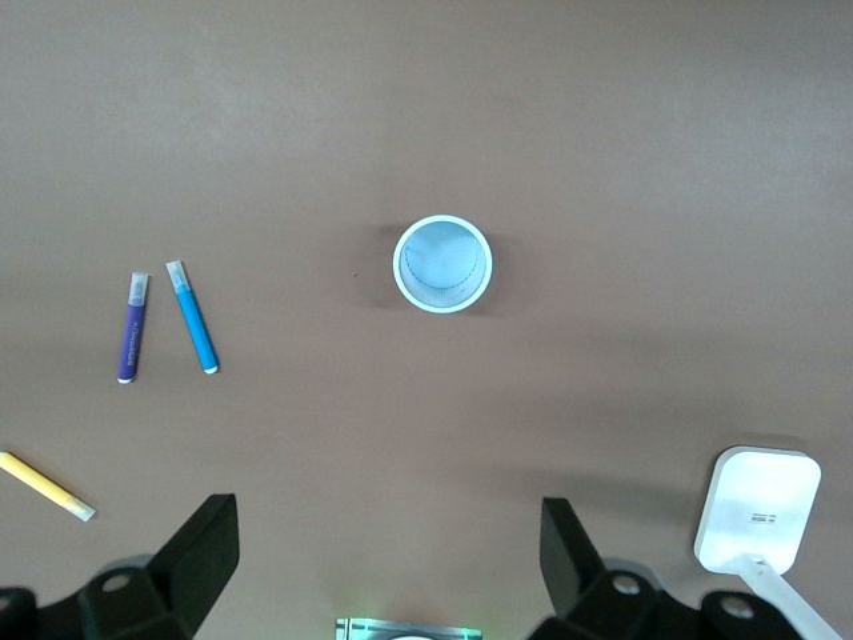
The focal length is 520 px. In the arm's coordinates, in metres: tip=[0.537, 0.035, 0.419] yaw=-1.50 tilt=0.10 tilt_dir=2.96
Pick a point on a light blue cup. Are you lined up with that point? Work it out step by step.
Light blue cup: at (443, 254)
Where the gripper would land: (423, 309)
Error right in the picture ≈ 0.019 m
Error up in the picture ≈ 0.046 m
Picture right, in the arm's axes = (cos(yaw), sin(yaw)) = (cos(-1.50), sin(-1.50)) = (0.071, -0.997)
Picture up, in the arm's axes = (-sin(yaw), cos(yaw)) = (0.997, 0.071)
Move = error right × picture right + error up × picture up = 0.019 × (0.071, -0.997) + 0.046 × (0.997, 0.071) = (0.047, -0.016) m
Target = tip + move = (0.537, 0.035) + (0.047, -0.016) = (0.584, 0.019) m
Distance to move = √(0.047² + (-0.016)²) = 0.050 m
Lined up (within 0.02 m)? 0.050 ≥ 0.02, so no
